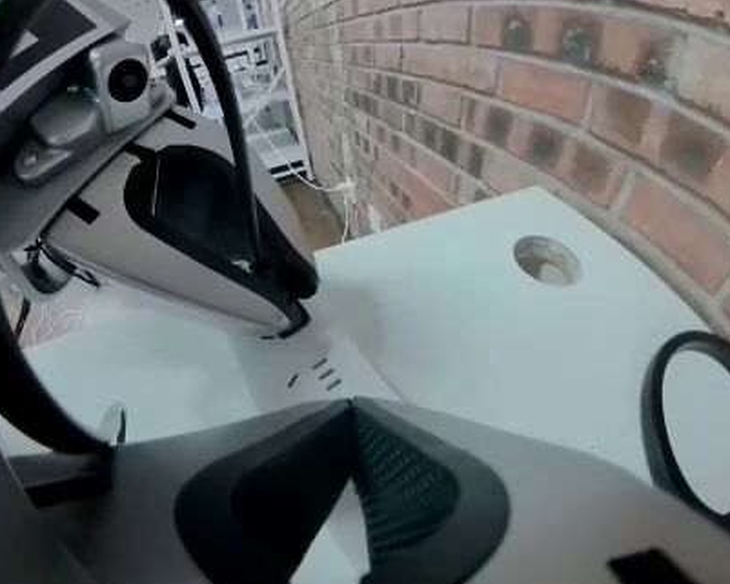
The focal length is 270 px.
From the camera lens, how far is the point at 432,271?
0.203m

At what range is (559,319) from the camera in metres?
0.166

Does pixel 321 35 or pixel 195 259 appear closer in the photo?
pixel 195 259

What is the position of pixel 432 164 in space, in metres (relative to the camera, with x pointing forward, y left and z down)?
(0.449, -0.122, -0.225)

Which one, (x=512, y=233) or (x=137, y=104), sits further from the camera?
(x=512, y=233)

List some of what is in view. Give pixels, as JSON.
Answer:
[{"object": "flat white power strip", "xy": [315, 379]}]

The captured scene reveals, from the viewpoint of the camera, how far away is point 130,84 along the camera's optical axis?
0.066 meters

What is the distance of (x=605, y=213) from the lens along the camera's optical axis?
207 millimetres

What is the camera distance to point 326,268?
212 millimetres

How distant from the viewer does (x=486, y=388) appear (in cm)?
14.6

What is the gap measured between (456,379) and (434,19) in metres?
0.453

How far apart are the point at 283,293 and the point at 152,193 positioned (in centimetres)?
7.3

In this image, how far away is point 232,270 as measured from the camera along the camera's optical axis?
9.7cm

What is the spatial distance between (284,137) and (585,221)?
2232 millimetres

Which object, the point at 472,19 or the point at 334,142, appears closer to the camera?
the point at 472,19

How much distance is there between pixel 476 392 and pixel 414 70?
487 millimetres

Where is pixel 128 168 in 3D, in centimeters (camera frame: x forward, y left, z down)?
(7.9, 9.1, -4.5)

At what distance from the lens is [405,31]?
1.123ft
